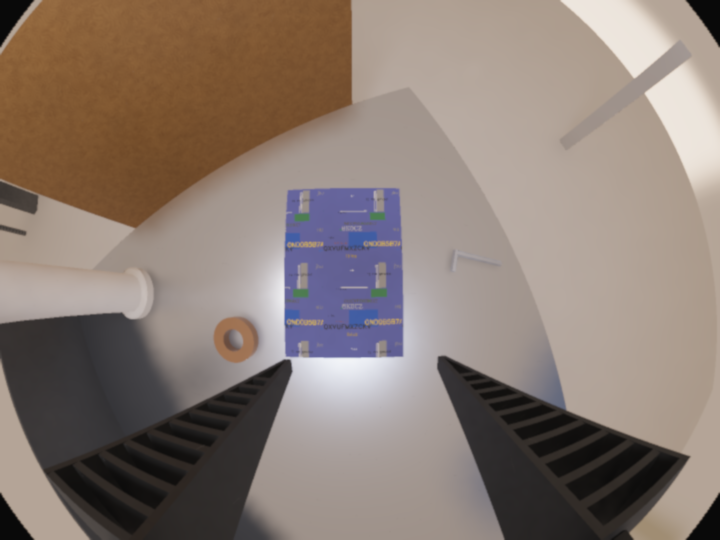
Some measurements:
closer to viewer the book at pixel (x=343, y=273) vs the spot at (x=300, y=40): book at pixel (x=343, y=273)
distance camera to the spot at (x=656, y=275) (inches): 44
the spot at (x=486, y=156) distance from viewpoint (inches): 45
estimated depth of the spot at (x=512, y=20) (inches): 51
the spot at (x=366, y=180) distance from the book at pixel (x=343, y=273) (inches): 6
